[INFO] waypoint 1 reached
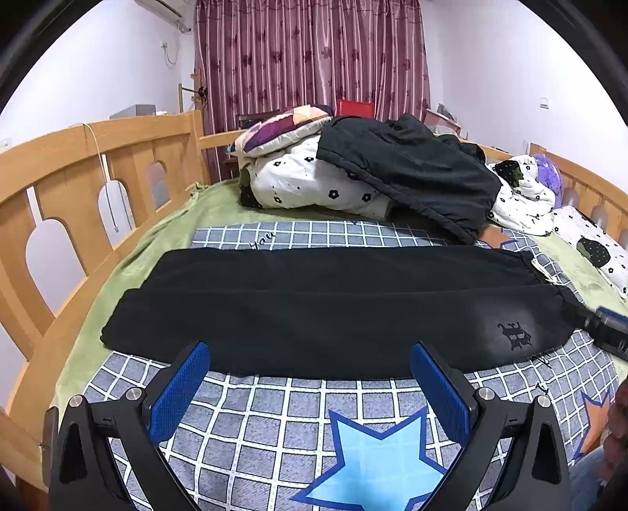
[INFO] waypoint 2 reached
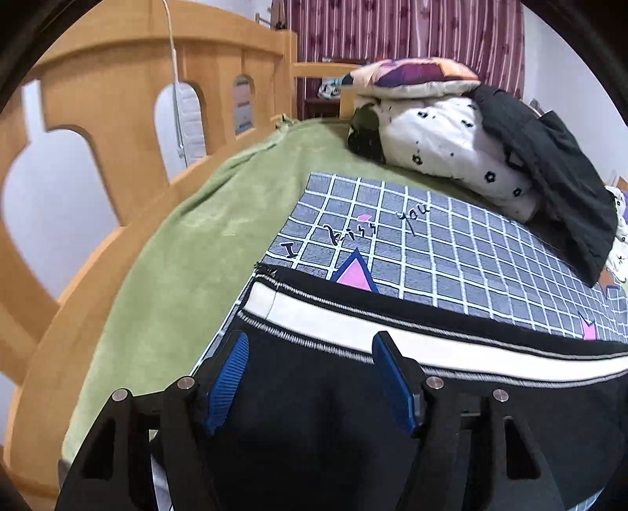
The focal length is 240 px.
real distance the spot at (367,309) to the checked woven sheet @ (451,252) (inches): 7.6
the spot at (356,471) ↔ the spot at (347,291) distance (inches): 6.1
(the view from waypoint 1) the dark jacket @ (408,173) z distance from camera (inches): 20.0
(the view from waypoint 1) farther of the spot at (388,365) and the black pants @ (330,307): black pants @ (330,307)
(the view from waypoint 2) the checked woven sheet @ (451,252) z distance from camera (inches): 12.2
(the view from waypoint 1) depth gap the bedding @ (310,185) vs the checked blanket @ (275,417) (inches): 14.8
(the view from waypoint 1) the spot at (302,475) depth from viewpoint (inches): 6.8
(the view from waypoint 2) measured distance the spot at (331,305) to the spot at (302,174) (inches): 11.8
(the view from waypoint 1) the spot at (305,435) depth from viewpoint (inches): 8.3
